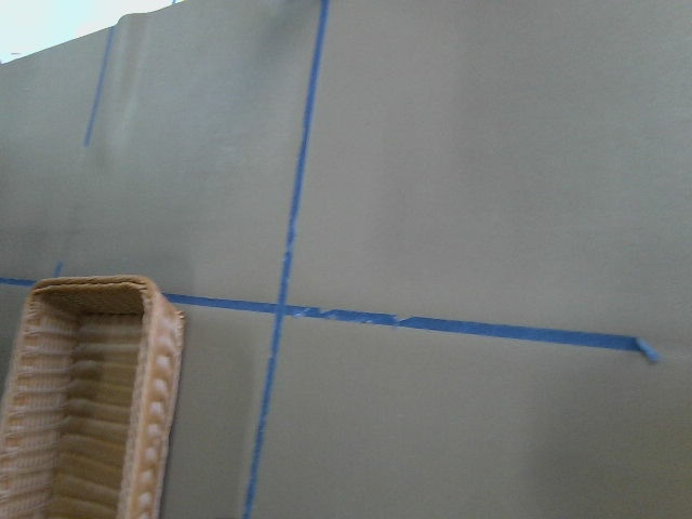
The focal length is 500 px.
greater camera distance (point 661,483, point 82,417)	Point 82,417.
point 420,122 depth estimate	46 cm.
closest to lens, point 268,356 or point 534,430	Point 534,430.
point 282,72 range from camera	56 cm.
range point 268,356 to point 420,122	27 cm.
